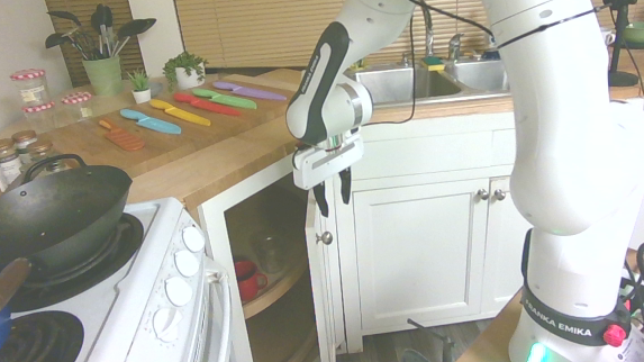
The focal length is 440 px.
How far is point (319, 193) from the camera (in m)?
1.003
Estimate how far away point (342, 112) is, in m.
0.844
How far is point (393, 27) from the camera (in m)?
0.711
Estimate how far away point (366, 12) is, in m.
0.696
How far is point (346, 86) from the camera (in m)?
0.880
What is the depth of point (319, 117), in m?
0.808
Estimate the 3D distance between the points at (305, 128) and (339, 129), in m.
0.075
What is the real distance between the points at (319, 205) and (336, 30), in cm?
46.0
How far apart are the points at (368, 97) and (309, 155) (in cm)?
18.6
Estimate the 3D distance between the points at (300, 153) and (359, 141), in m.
0.168
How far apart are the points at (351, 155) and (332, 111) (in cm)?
24.1
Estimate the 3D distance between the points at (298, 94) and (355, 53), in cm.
15.1
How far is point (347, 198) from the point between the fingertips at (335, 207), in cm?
3.8
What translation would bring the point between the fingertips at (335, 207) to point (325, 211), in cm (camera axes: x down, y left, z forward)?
0.3, 2.4, -3.9
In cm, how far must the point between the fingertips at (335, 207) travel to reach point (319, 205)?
5.3
